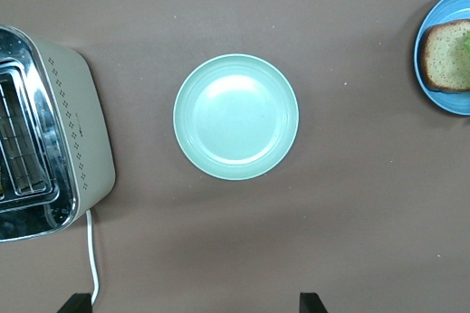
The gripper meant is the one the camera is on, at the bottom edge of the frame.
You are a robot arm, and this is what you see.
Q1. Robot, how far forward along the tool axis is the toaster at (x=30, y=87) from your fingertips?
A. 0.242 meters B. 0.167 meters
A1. A

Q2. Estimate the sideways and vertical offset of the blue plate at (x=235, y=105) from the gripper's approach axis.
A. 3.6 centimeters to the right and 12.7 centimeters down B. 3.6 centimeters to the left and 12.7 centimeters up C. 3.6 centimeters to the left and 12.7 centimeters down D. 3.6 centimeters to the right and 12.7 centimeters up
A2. D

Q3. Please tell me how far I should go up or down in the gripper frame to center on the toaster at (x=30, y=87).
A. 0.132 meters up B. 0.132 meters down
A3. A

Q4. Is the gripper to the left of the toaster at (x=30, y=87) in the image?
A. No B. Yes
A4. A

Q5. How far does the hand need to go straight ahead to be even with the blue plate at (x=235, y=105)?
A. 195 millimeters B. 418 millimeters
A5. B

